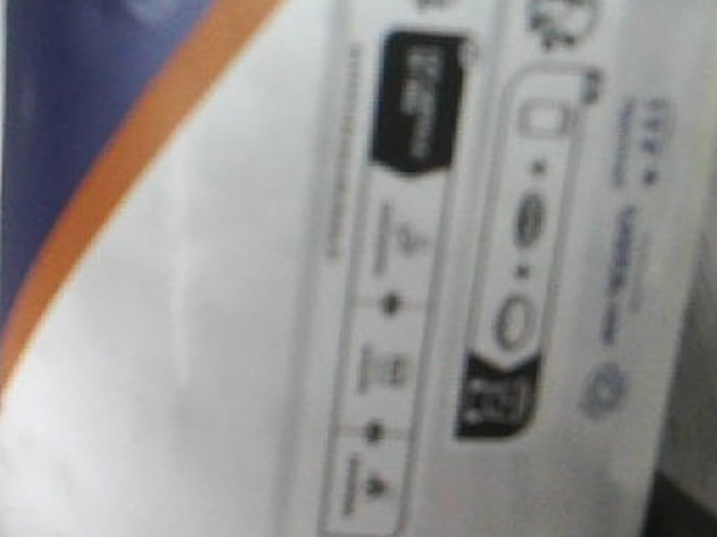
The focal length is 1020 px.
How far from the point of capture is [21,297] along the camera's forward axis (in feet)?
0.263

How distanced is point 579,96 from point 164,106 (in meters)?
0.030

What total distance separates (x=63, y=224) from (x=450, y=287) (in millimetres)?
30

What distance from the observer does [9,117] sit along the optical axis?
80mm

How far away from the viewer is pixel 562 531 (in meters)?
0.083

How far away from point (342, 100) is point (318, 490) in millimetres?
30

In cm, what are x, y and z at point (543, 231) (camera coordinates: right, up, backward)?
(1.4, 0.3, -7.8)

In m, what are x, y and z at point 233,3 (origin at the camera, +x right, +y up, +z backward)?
(-0.009, 0.018, -0.070)

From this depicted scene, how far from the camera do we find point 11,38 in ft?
0.256

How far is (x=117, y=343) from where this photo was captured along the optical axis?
77 mm

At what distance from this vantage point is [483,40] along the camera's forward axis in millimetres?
73

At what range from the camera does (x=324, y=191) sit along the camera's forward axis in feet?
0.241

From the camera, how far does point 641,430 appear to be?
0.281 ft

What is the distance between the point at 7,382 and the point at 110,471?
0.48 inches

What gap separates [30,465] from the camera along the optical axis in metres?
0.083

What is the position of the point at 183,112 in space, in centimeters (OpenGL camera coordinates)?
(-1.2, 1.1, -7.2)
